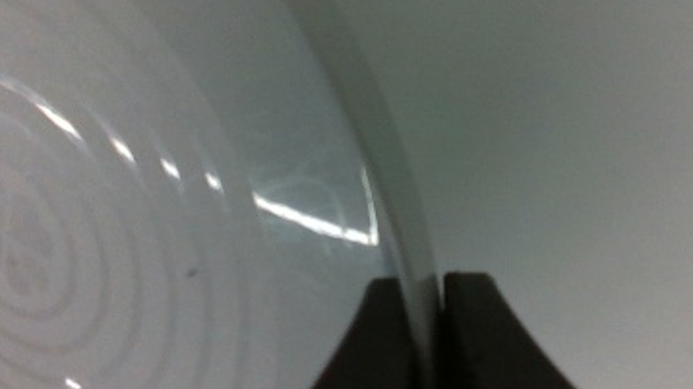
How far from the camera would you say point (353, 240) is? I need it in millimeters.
Roughly 127 millimeters
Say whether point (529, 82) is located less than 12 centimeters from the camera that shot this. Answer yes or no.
No
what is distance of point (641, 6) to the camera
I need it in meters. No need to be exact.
Roughly 0.17 meters
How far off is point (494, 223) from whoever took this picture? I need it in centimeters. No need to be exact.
Roughly 19 centimeters
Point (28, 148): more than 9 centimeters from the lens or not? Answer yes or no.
Yes
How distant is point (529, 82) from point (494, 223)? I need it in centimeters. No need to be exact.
Roughly 3 centimeters
